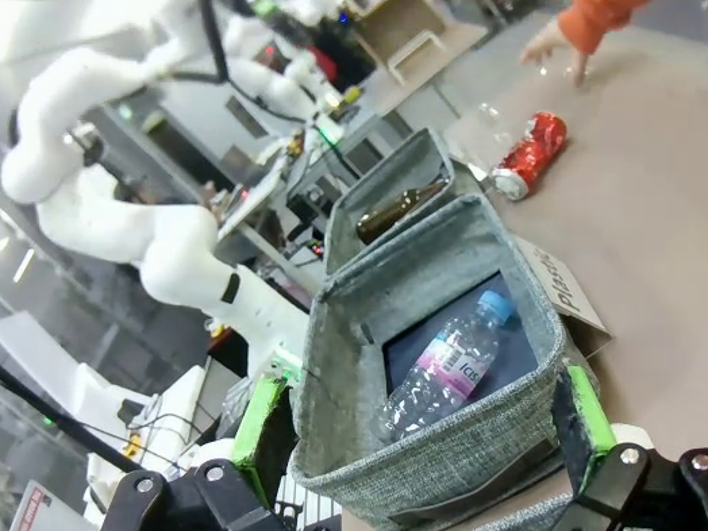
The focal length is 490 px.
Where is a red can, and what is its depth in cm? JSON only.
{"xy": [516, 176], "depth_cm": 57.3}
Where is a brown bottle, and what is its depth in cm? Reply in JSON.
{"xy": [369, 220], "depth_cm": 76.3}
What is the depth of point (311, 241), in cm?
263.1
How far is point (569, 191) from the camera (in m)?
0.55
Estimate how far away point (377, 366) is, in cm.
53.9
